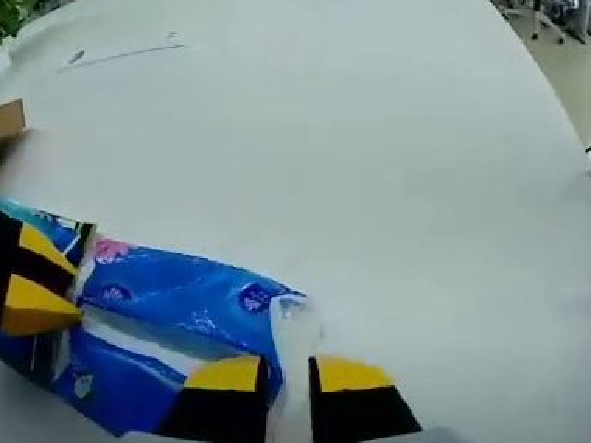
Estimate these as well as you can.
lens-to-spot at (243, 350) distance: 5 inches.
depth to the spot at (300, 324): 7 inches.
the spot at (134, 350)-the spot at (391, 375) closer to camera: The spot at (134, 350).
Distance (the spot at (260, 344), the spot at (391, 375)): 3 inches.
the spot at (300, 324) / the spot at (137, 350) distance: 3 inches.
